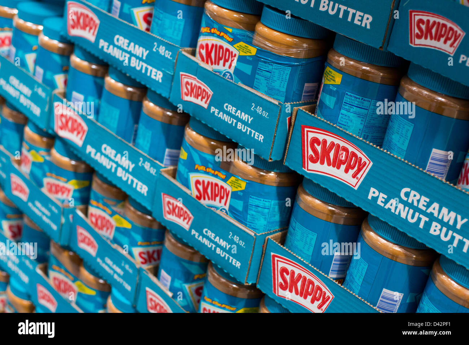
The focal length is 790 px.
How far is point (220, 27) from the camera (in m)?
1.33
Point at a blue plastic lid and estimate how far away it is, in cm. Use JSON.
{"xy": [365, 52], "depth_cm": 117.8}
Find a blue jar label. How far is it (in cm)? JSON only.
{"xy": [386, 281], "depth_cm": 119.4}
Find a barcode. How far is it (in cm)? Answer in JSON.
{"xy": [438, 163], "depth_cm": 111.9}
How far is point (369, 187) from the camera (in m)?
1.17
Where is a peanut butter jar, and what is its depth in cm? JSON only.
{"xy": [359, 88], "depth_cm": 118.5}
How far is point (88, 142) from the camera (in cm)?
167.3
